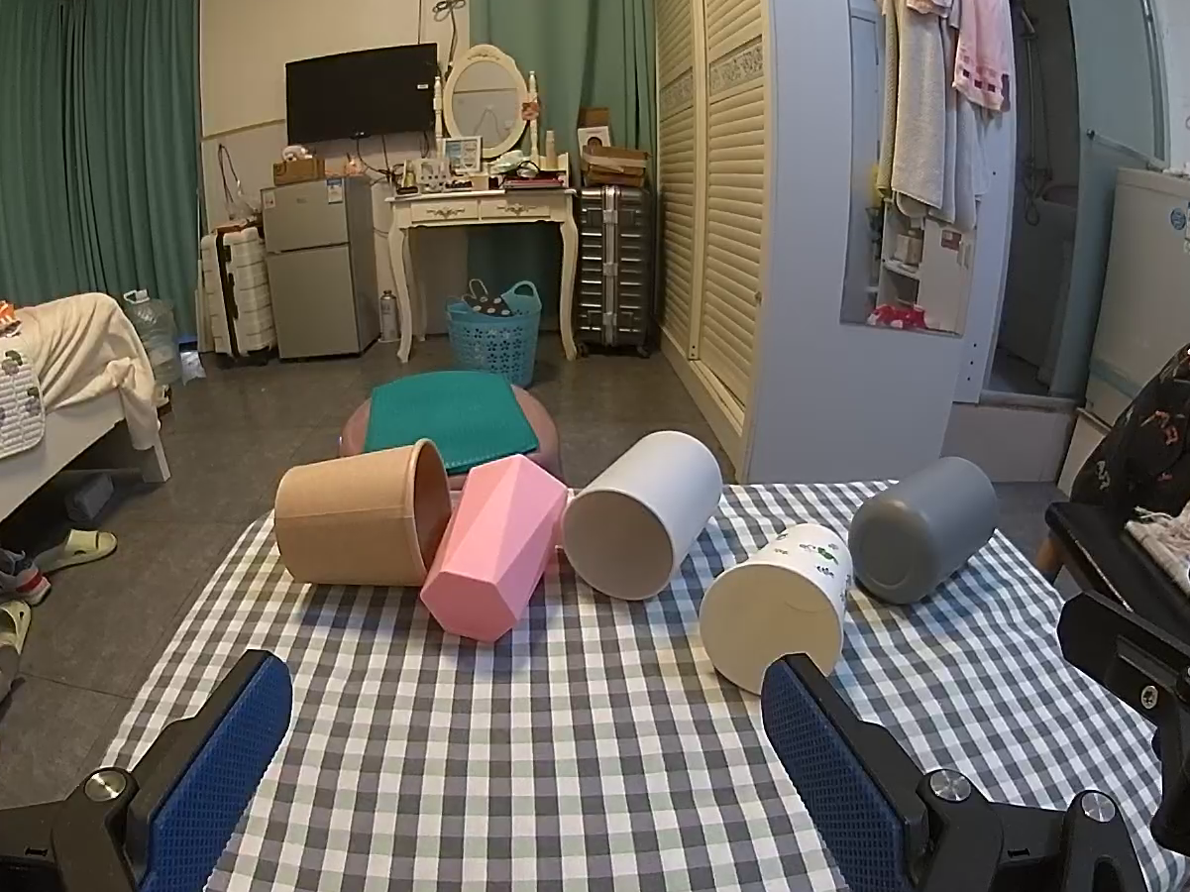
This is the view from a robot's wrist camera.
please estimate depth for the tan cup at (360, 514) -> 316 millimeters or so.
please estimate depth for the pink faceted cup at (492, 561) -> 300 millimeters or so.
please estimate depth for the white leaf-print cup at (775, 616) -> 257 millimeters or so.
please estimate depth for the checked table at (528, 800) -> 227 millimeters or so.
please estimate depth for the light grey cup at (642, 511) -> 313 millimeters or so.
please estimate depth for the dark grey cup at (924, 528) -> 288 millimeters or so.
